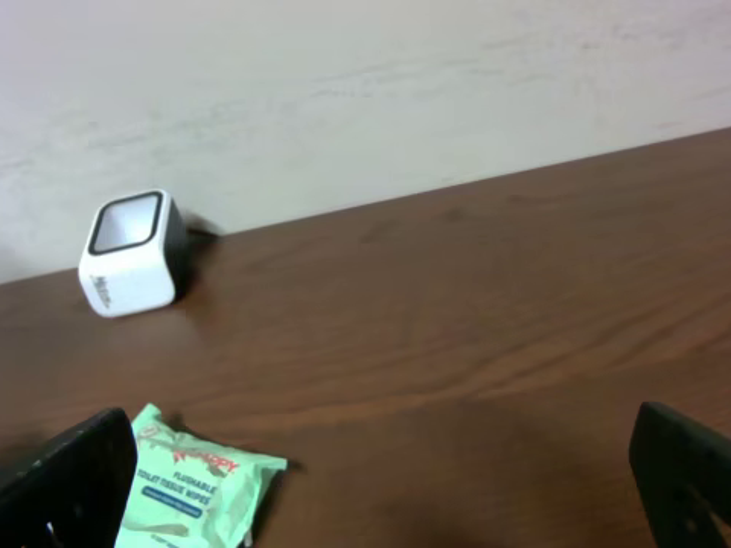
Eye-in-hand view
1. Who is nearer to the camera, the spot at pixel (195,177) or the spot at pixel (454,283)?
spot at pixel (454,283)
2. Could you estimate how far the spot at pixel (319,466) is from the camera (centimetres)? Leave out the unit.
30.0
3. Give me the depth of the spot at pixel (335,285). (in centimetres) Leave out the unit.
47.3
4. I want to know how far the spot at pixel (195,177) is from the spot at pixel (454,283). (in centimetres) Leave out the unit.
34.3
5. Which sits in front relative to the camera, the spot at pixel (523,244) or the spot at pixel (288,191)?
spot at pixel (523,244)
6. camera to the spot at pixel (393,49) distance pls
(in centimetres) Leave out the unit.
53.0
7. If you stretched a string from the spot at pixel (319,466) straight to the spot at pixel (393,49), how long would it be (centimetres)? Leave out the unit.
43.1
